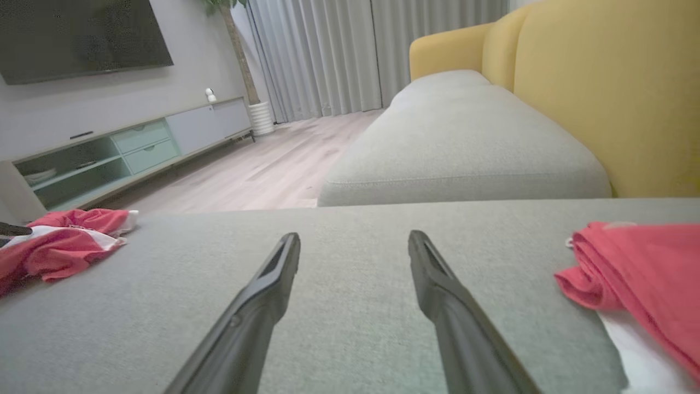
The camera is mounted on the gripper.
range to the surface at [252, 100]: 3.28 meters
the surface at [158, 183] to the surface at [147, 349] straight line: 2.54 meters
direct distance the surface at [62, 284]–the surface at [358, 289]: 0.39 meters
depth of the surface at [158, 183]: 2.25 meters
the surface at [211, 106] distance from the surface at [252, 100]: 0.90 meters
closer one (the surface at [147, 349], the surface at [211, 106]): the surface at [147, 349]
